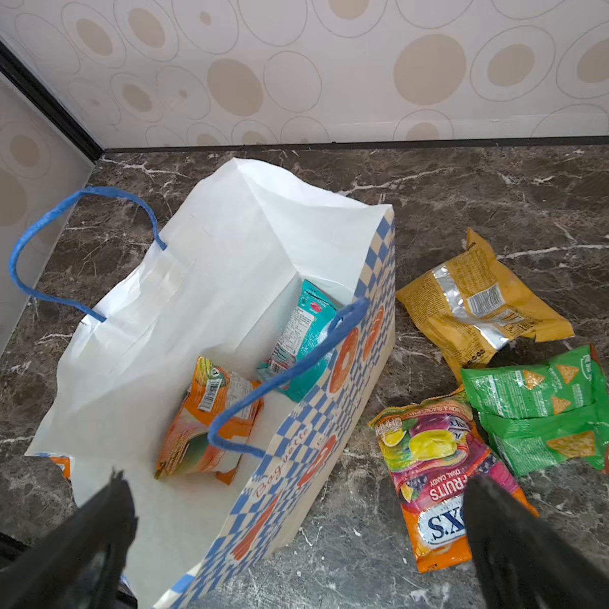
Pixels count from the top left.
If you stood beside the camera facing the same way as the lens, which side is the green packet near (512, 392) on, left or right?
right
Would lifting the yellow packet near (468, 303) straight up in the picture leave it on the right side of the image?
yes
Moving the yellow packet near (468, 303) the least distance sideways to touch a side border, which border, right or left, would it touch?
right
